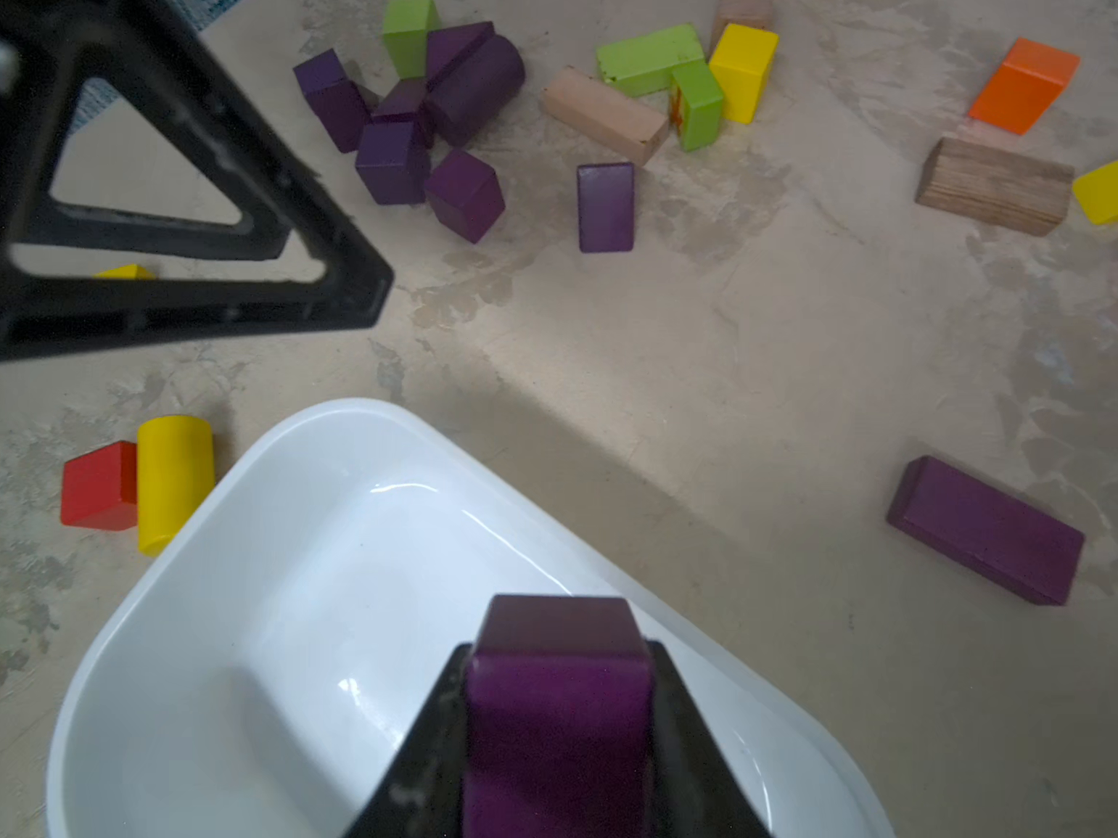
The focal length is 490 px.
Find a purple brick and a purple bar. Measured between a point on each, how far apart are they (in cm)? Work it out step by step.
Purple brick: at (558, 651), depth ≈ 7.9 cm
Purple bar: at (984, 527), depth ≈ 19.2 cm
Difference in the image plane ≈ 16.9 cm
Depth difference = 19.2 - 7.9 = 11.3 cm
Total distance = sqrt(difference in the image plane^2 + depth difference^2) = sqrt(16.9^2 + 11.3^2) = 20.3 cm
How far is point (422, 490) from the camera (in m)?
0.234
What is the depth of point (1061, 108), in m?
0.265
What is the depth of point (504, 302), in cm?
26.7
